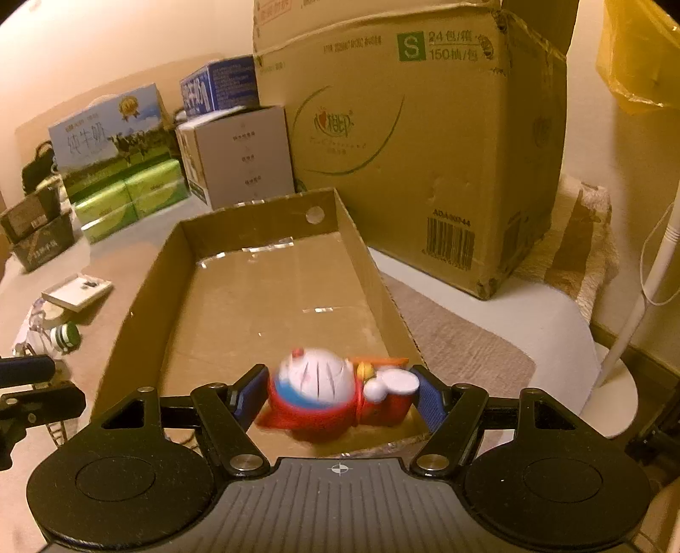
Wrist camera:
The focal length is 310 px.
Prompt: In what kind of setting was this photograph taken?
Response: It was taken indoors, in a room with pale walls and a cluttered table.

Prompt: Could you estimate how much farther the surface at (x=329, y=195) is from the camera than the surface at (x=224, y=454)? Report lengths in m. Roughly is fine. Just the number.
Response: 0.34

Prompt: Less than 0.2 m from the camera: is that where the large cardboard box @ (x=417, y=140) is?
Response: Nope

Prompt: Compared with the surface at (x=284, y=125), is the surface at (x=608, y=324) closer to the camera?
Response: Nope

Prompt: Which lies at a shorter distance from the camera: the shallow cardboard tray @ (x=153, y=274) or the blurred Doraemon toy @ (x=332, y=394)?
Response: blurred Doraemon toy

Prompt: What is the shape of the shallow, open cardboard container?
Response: Rectangular with low sides

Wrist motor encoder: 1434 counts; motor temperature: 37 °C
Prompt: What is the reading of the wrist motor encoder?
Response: The wrist motor encoder reads 1434 counts.

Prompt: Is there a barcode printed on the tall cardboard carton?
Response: Yes, a barcode is printed on the carton.

